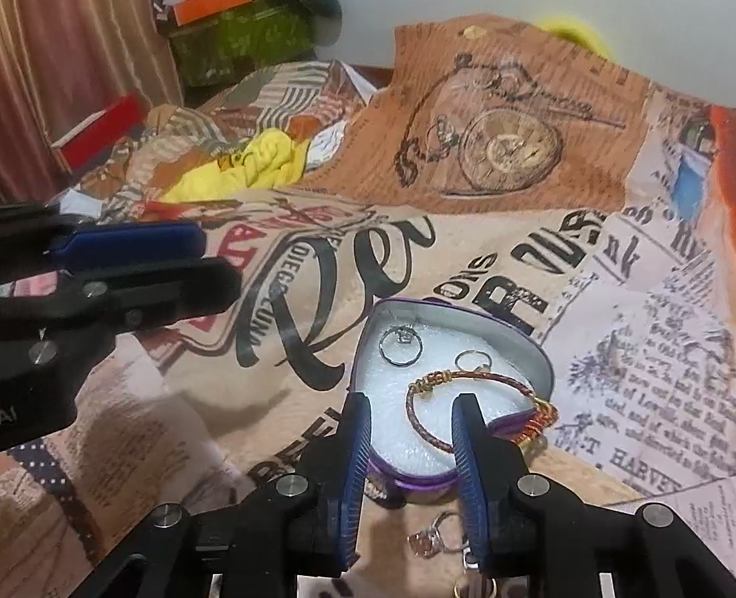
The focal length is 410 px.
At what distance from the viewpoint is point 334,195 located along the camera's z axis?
52.6cm

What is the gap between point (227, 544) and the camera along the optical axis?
2.47 inches

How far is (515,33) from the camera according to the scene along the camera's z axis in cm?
52.9

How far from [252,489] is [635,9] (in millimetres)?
1396

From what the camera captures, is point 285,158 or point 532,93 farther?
point 285,158

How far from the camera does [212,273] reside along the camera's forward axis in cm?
12.0

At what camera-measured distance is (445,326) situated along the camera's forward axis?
0.713ft

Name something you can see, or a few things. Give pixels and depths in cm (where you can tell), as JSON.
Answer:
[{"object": "heart-shaped purple tin", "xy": [542, 366], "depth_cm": 18.8}, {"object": "small gold ring", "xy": [472, 359]}, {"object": "braided red-gold bracelet", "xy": [542, 415]}, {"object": "stone ring", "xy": [429, 540]}, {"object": "silver ring", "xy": [402, 346]}]

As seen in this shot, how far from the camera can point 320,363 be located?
24.4 cm

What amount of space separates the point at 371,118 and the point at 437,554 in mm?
571

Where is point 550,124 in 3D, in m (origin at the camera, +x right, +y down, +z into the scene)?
(0.226, -0.222, 0.452)

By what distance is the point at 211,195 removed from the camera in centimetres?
51.4

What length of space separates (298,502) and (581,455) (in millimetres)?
167

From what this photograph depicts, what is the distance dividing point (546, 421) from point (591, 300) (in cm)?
10.8

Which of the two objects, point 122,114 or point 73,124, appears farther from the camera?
point 73,124

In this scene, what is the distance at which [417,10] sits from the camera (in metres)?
1.213

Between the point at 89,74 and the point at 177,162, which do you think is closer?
the point at 177,162

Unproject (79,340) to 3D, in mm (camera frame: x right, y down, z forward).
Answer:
(-67, 9, 78)
